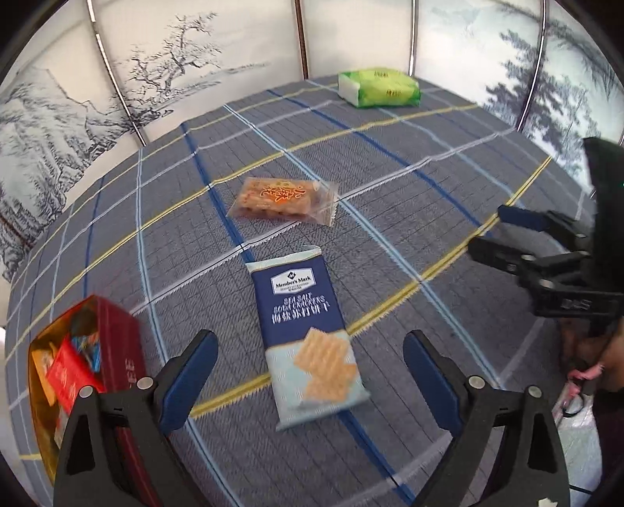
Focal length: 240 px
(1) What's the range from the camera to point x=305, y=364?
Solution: 139 millimetres.
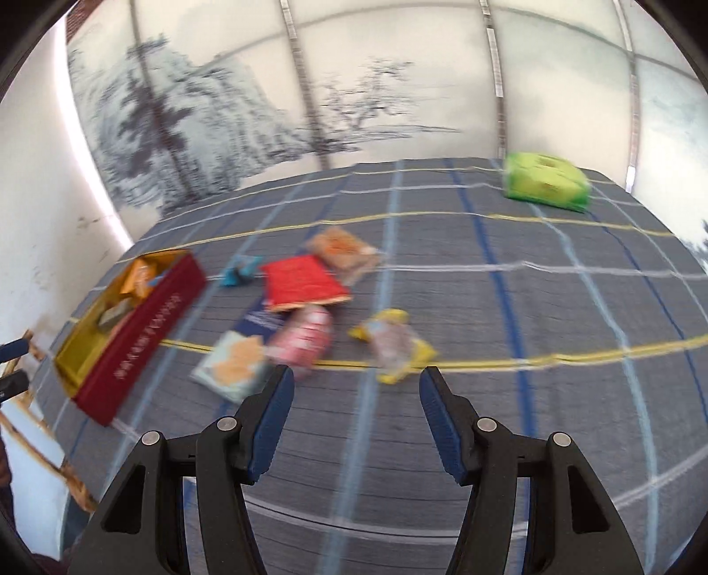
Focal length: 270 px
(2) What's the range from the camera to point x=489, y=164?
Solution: 467 millimetres.
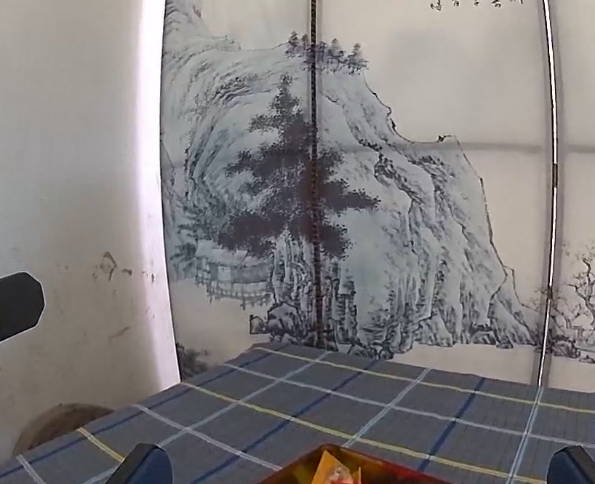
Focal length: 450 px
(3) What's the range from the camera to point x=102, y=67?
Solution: 1117 millimetres.
